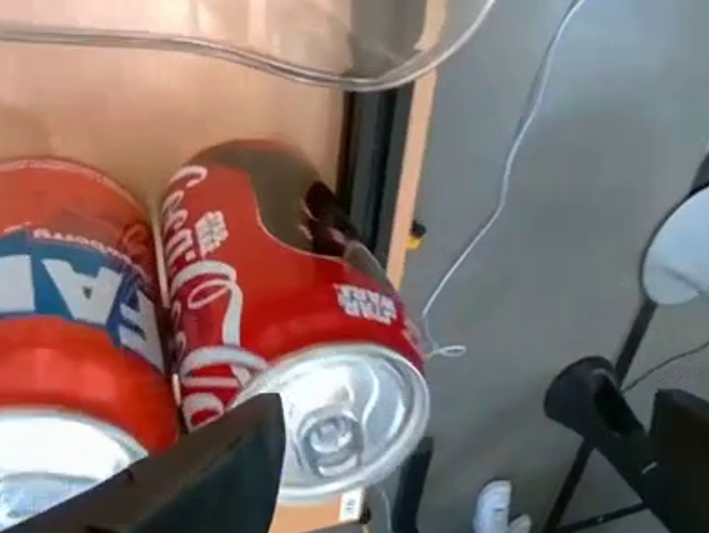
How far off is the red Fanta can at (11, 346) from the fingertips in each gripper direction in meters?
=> 0.092 metres to the left, 0.009 metres up, 0.017 metres forward
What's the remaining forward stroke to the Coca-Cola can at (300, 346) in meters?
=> 0.030 metres
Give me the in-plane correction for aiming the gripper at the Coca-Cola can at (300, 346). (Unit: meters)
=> 0.034 metres to the left, 0.004 metres up
